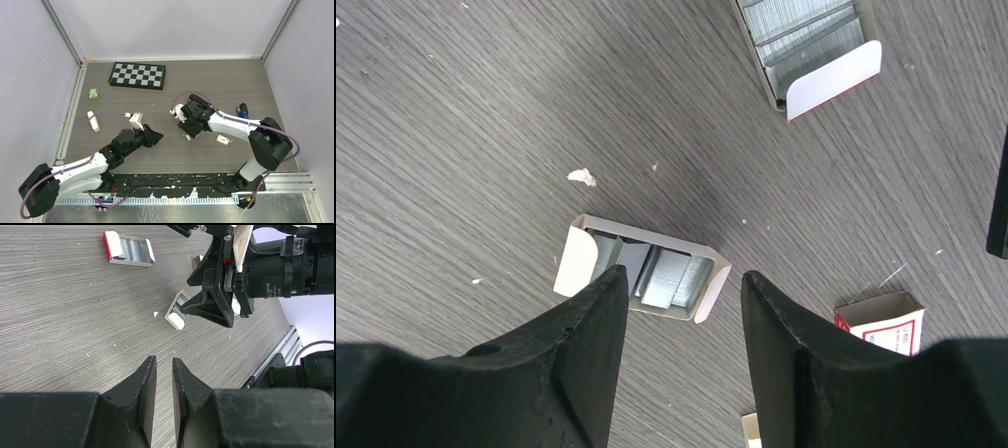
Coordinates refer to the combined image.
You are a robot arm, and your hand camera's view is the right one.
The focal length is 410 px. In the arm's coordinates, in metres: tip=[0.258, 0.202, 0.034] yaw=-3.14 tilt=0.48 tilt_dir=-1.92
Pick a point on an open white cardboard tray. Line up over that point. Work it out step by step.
Open white cardboard tray: at (571, 261)
Spot straight below the gripper: (679, 265)
Error right in the image: about -0.040 m
Error up in the image: about 0.006 m
Image right, in the arm's axes = (cos(yaw), sin(yaw)) = (cos(-3.14), sin(-3.14)) = (-1.000, -0.002)
Image up, in the arm's axes = (-sin(yaw), cos(yaw)) = (0.002, -1.000)
Move = error right * image right + error up * image up = -0.040 * (-1.000, -0.002) + 0.006 * (0.002, -1.000) = (0.040, -0.006) m
Goal = tip + move = (0.258, 0.202) + (0.040, -0.006) = (0.298, 0.196) m
Length of the move = sqrt(0.040^2 + (-0.006)^2) = 0.040 m
Already lined up (within 0.02 m)? 0.040 >= 0.02, so no
